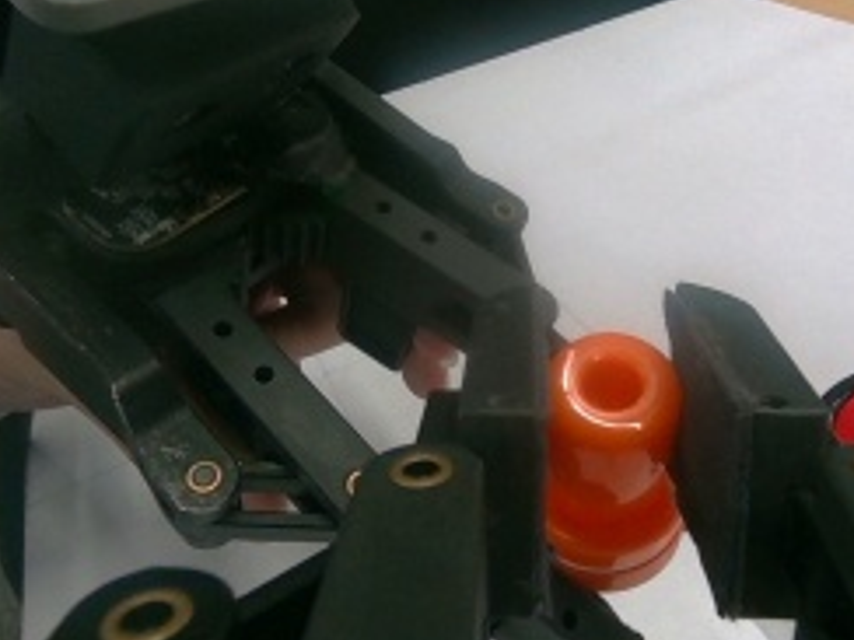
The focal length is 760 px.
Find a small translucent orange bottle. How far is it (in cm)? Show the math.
Position in the image: (617, 386)
Opposite edges: (614, 333), (614, 589)
Apparent size = 589 - 333 = 256 px
Actual size ~ 3.4 cm
Distance = focal length * actual size / apparent size = 760 * 3.4 / 256 = 10.1 cm
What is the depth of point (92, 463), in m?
0.266
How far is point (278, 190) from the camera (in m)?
0.132
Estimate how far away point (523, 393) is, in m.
0.076
